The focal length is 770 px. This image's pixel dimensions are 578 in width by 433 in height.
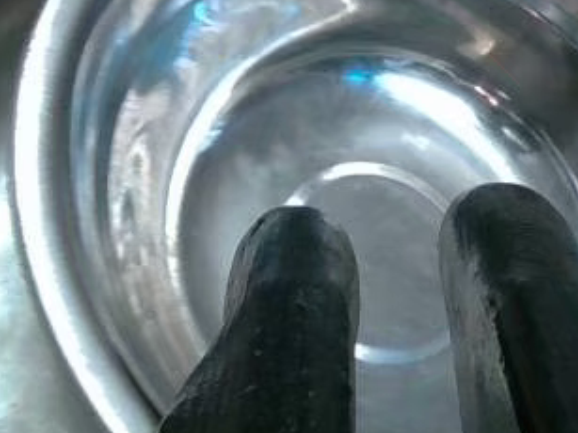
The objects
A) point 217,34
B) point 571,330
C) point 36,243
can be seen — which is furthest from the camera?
point 217,34

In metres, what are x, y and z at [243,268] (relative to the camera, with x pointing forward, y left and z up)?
(0.090, 0.005, -0.006)

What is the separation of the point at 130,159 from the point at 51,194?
29 mm

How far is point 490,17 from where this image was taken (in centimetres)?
17.3

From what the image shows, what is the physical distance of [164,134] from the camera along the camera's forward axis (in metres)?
0.147

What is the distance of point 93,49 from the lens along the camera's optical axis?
12.7cm

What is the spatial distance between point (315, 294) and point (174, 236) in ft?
0.243

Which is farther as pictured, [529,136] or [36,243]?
[529,136]

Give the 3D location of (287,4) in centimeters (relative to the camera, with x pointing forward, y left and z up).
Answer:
(16.2, 0.0, 4.5)

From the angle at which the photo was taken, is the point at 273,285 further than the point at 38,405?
No

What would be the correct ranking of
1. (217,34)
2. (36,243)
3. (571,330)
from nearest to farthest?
(571,330)
(36,243)
(217,34)

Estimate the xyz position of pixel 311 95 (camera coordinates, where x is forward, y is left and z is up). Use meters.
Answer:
(0.171, -0.005, 0.027)

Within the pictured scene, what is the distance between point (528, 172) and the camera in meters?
0.177

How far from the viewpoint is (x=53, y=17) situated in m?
0.124

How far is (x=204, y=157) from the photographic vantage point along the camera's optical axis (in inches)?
6.09

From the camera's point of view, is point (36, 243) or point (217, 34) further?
point (217, 34)

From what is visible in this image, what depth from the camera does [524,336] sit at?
6.8 centimetres

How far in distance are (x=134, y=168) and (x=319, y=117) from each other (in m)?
0.048

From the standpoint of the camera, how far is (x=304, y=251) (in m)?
0.087

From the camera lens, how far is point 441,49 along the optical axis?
0.177 meters

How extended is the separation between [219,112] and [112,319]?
0.199ft

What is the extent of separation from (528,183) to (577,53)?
3.2 centimetres

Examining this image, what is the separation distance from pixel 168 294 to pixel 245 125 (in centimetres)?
4.1
